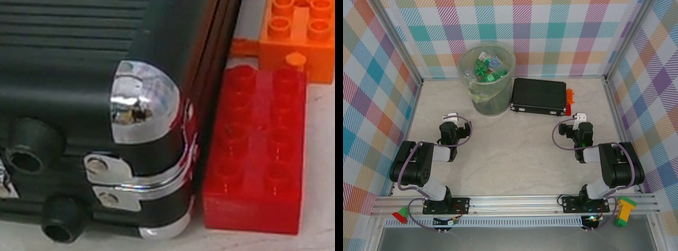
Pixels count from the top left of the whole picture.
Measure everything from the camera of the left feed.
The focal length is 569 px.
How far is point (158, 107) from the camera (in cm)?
14.3
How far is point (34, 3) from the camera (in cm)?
16.8
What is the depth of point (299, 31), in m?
0.234
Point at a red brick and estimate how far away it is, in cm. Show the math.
Pixel: (259, 147)
Edges: (212, 146), (304, 150)
Size in pixels = sqrt((304 - 212)^2 + (150 - 146)^2) = 92 px
Real size ≈ 3.1 cm
Depth = focal length * real size / size in pixels = 569 * 3.1 / 92 = 19.2 cm
